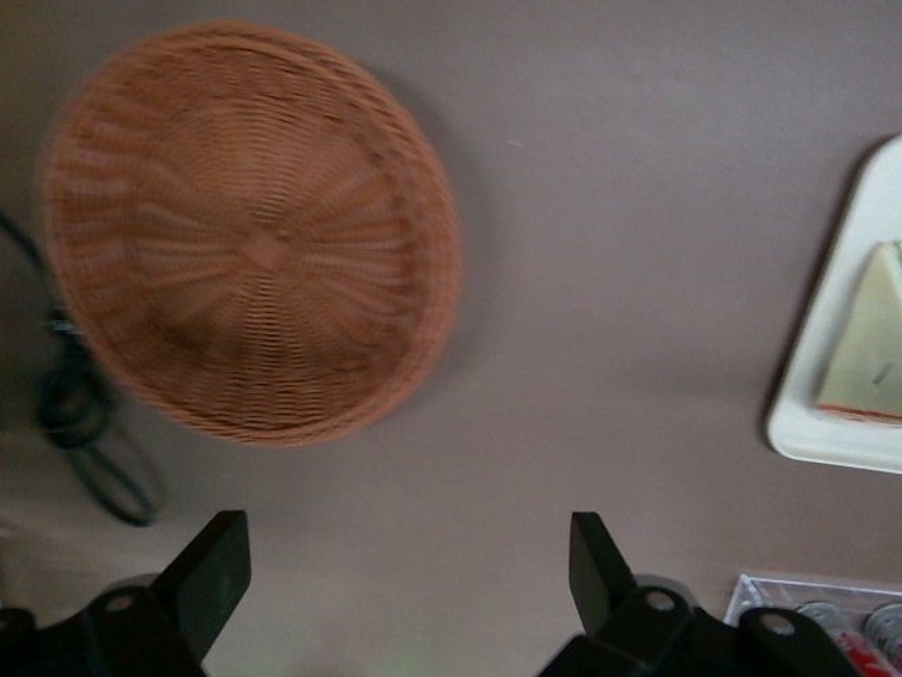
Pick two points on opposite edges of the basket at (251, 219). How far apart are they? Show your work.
Real span ~ 28.9 cm
Opposite edges: (47, 253), (454, 213)
Apparent span = sqrt((454 - 47)**2 + (253 - 213)**2) = 409 px
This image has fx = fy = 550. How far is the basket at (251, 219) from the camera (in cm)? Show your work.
Depth = focal length * real span / apparent span = 550 * 28.9 / 409 = 38.9 cm
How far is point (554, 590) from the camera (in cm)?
54.4
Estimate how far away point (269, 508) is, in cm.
52.0
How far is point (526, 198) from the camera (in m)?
0.414
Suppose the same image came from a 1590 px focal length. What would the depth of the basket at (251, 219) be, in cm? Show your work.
Depth = focal length * real span / apparent span = 1590 * 28.9 / 409 = 112.3 cm
